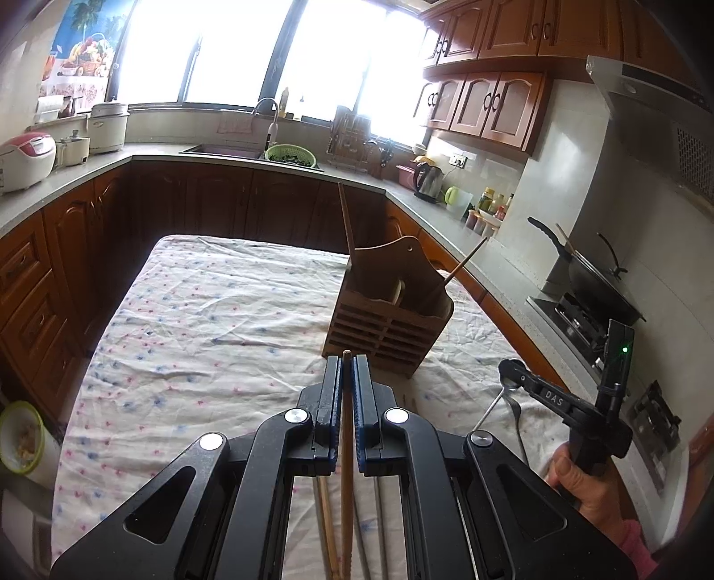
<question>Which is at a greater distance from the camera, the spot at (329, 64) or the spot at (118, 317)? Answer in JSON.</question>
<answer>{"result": "spot at (329, 64)"}</answer>
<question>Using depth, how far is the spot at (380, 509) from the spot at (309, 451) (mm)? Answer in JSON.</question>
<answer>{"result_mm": 242}</answer>
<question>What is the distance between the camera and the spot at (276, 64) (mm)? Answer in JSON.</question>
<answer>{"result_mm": 1422}</answer>
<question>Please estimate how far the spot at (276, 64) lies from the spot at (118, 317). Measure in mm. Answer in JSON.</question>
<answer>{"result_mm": 2015}</answer>
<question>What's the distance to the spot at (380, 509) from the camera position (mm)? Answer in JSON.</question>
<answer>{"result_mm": 217}</answer>
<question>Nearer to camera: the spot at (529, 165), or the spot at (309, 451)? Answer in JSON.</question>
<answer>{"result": "spot at (309, 451)"}</answer>
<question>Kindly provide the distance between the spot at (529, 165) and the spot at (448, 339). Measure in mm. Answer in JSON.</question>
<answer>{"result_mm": 916}</answer>
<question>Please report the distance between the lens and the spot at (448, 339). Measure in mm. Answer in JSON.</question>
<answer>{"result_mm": 504}</answer>
